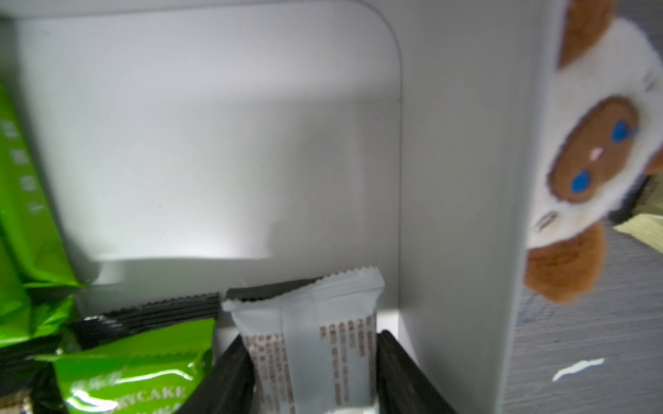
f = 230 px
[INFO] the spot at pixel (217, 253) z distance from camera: 0.094 metres
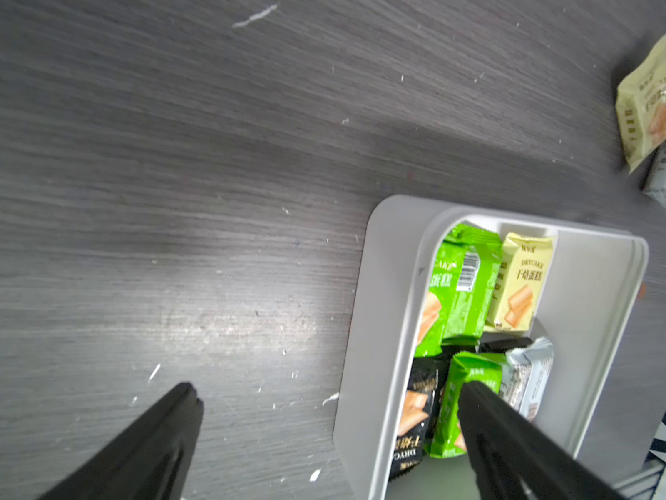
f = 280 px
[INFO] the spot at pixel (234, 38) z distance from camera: 0.124 metres
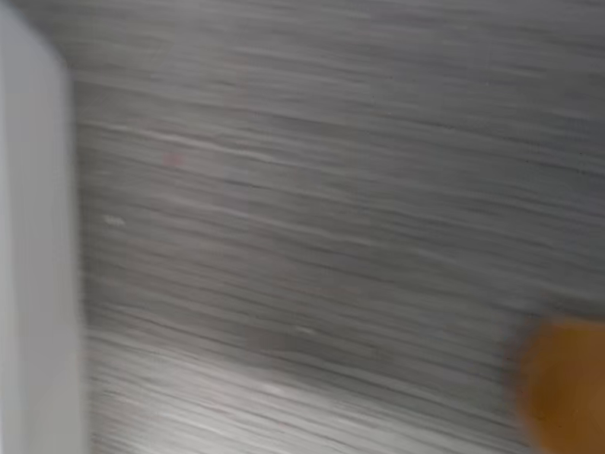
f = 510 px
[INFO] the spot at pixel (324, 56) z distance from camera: 0.166 metres
